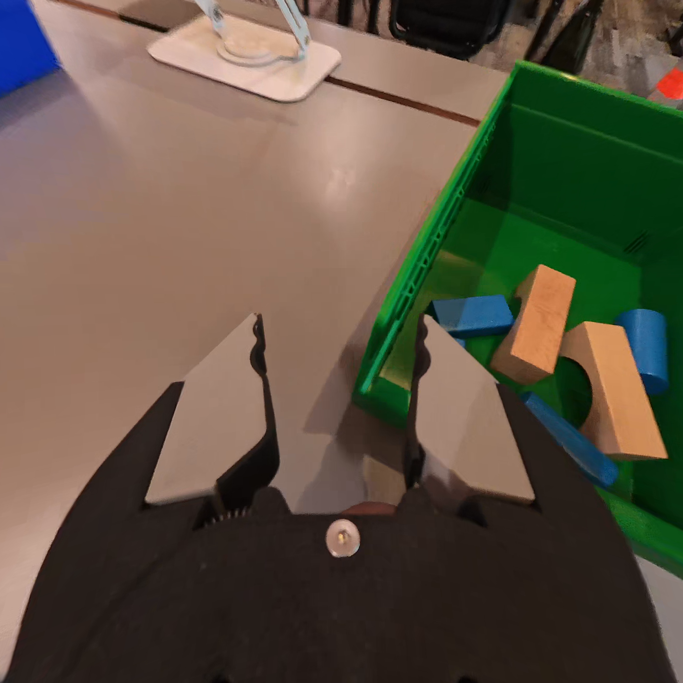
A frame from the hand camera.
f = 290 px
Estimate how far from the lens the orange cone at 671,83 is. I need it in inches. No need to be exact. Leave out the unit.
43
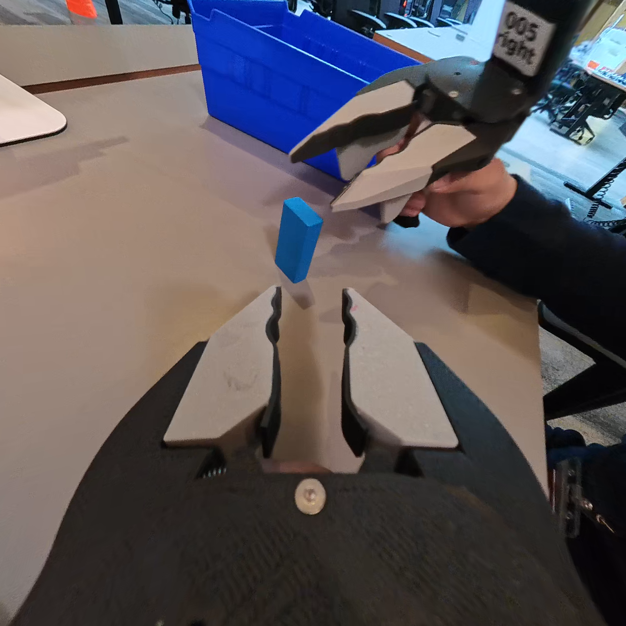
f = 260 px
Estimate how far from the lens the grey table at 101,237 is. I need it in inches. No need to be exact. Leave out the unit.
8
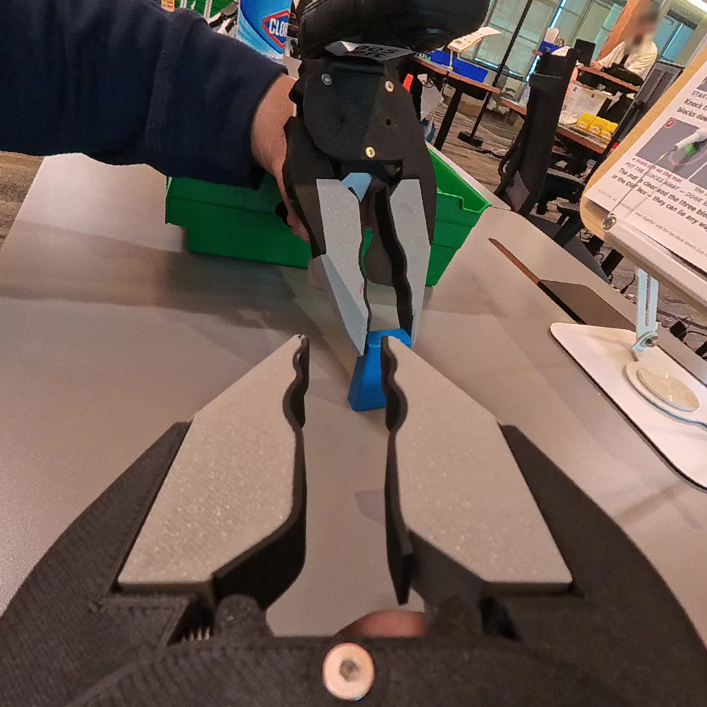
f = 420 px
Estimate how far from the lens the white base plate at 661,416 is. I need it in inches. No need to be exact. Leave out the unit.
16
